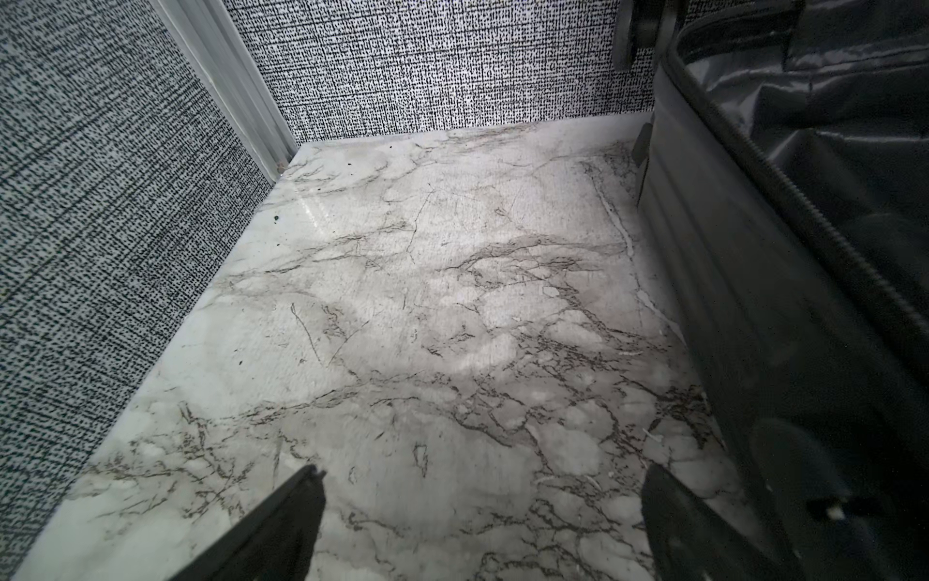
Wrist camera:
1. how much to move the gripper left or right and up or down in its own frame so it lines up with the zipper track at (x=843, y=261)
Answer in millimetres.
Aligning the claw with the zipper track at (x=843, y=261) in the end effector's frame takes 98 millimetres to the right and 57 millimetres up.
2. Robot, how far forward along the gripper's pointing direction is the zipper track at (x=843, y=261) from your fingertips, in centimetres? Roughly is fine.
Still 2 centimetres.
